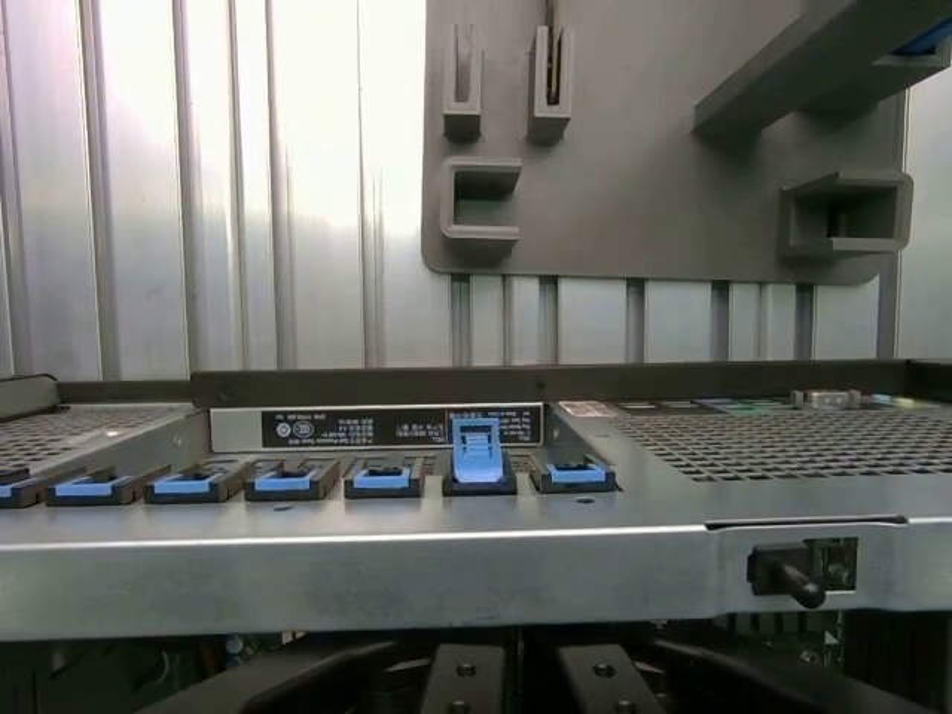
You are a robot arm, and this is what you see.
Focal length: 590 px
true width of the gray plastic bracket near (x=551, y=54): 1.7cm
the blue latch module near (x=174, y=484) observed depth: 12.2cm
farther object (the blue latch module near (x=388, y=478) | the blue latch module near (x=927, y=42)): the blue latch module near (x=927, y=42)
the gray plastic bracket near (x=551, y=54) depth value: 23.4cm
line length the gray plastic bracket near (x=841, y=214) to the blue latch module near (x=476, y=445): 21.5cm
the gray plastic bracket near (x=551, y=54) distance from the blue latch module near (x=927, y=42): 14.3cm
